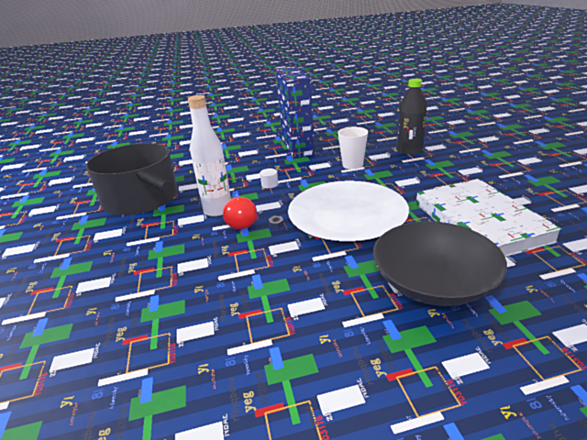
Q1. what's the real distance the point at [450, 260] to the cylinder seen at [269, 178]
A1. about 0.439m

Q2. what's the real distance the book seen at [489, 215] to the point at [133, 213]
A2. about 0.697m

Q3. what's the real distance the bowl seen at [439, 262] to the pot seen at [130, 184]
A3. about 0.607m

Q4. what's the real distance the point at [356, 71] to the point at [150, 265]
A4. about 1.508m

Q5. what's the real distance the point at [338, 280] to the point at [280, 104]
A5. about 0.641m

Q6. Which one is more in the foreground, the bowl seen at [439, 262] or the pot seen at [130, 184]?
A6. the bowl

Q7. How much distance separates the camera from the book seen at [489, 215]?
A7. about 0.721m

